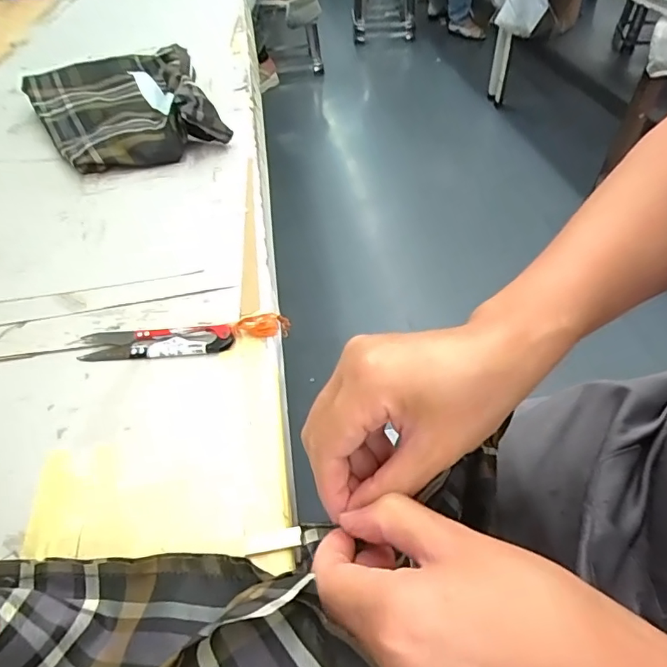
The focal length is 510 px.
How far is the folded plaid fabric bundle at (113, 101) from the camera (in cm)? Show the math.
Opposite edges: (21, 81), (231, 137)
Physical size ≈ 25.8 cm
Size in pixels = √((231 - 21)² + (137 - 81)²) = 217 px
Distance = focal length · physical size / size in pixels = 510 · 25.8 / 217 = 60.6 cm
